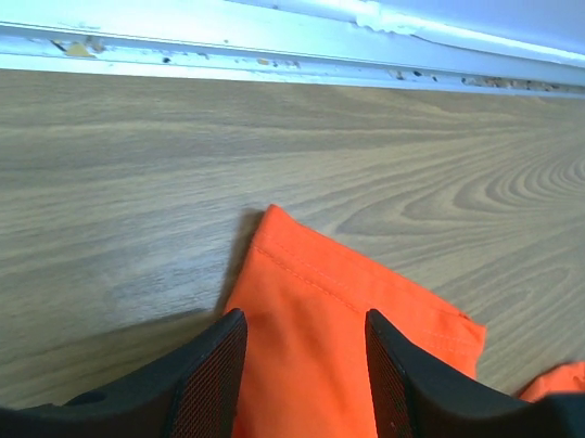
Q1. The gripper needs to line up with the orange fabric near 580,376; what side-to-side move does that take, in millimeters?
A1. right: 211 mm

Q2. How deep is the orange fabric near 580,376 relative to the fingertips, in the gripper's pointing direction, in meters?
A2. 0.060 m

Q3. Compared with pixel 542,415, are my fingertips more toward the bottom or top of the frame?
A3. top

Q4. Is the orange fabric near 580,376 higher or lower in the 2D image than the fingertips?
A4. lower

